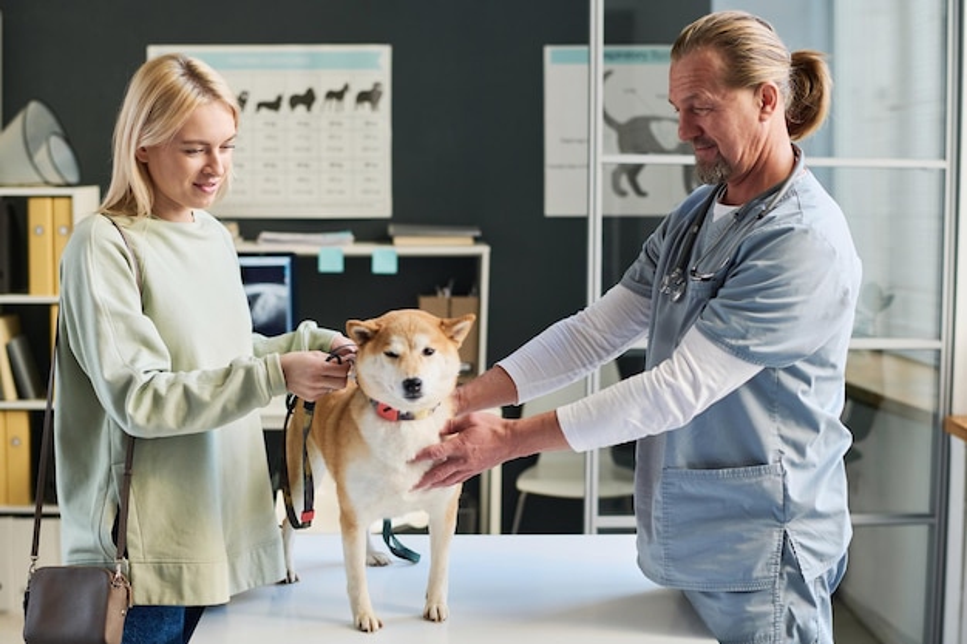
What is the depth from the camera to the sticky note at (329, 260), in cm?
693.6
